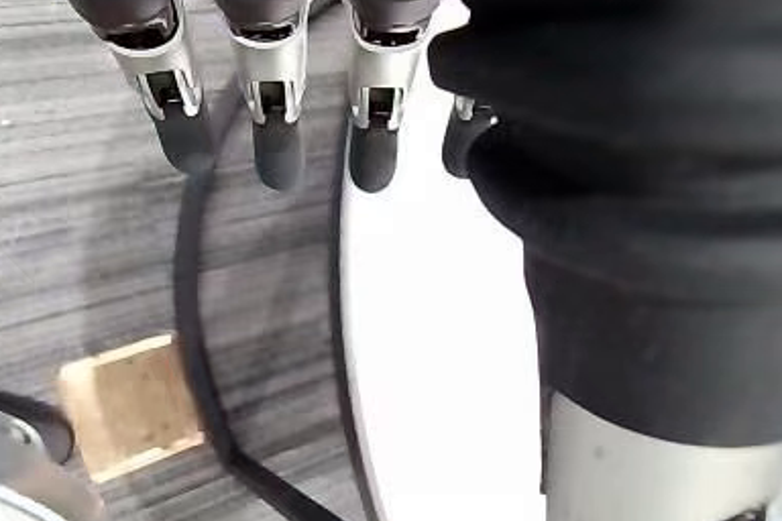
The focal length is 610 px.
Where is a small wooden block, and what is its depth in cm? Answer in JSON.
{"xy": [135, 401], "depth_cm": 57.9}
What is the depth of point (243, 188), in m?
0.613
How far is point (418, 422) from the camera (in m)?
0.274
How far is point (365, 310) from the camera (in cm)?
26.2
